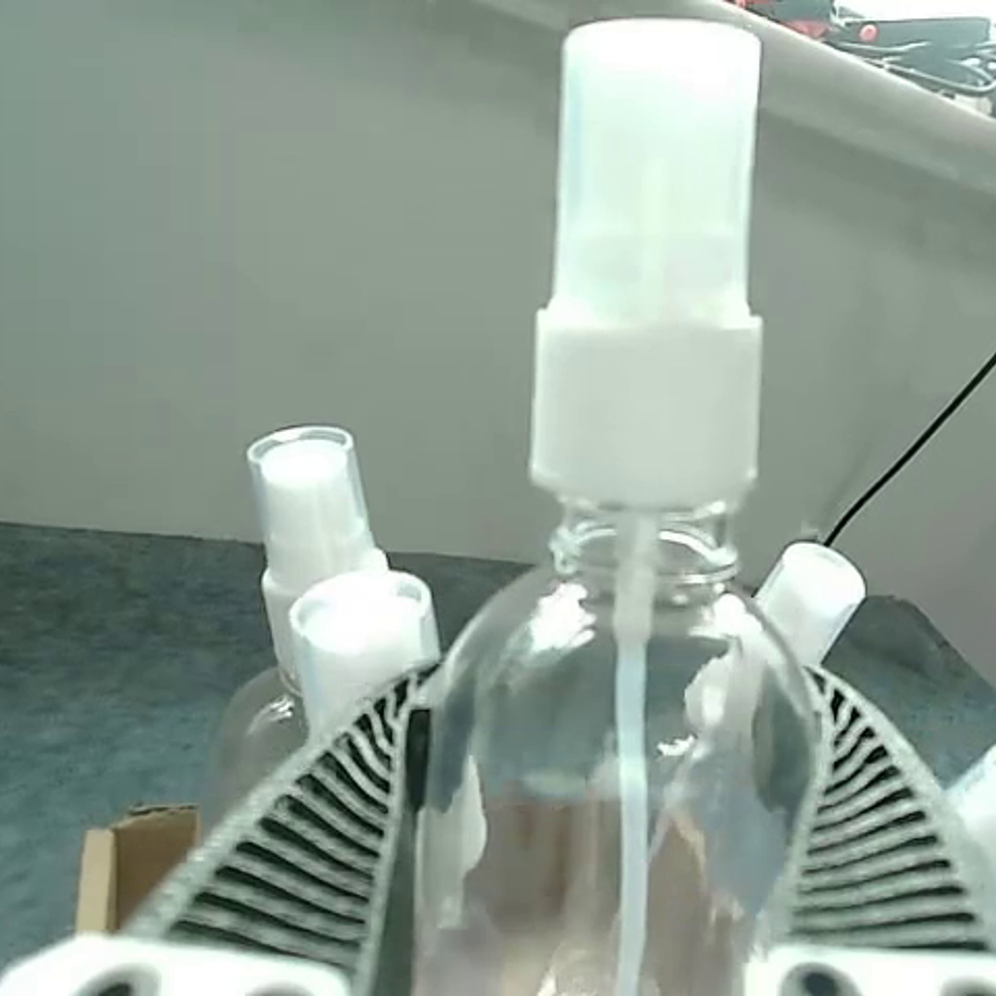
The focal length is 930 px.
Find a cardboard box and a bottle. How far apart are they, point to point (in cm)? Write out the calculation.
Cardboard box: pixel (127, 855), depth ≈ 21.1 cm
Bottle: pixel (303, 467), depth ≈ 15.8 cm
Difference in the image plane ≈ 10.2 cm
Depth difference = 21.1 − 15.8 = 5.3 cm
Distance = √(difference in the image plane² + depth difference²) = √(10.2² + 5.3²) = 11.5 cm
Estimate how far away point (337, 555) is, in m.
0.163
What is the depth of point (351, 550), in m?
0.165
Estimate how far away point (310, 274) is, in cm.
37.8
